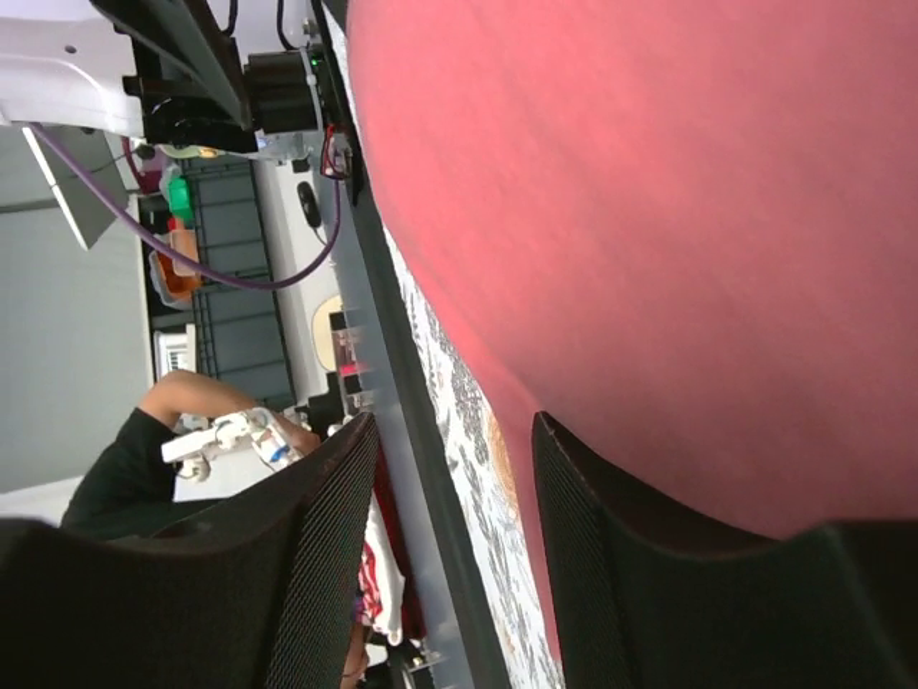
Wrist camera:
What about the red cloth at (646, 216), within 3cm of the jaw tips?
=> nope
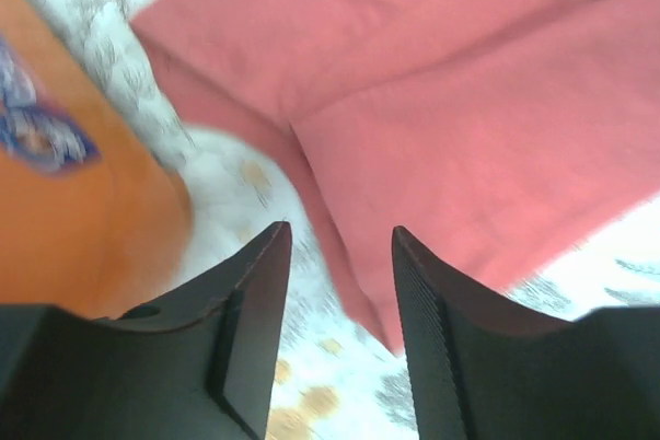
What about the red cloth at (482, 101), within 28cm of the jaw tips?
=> yep
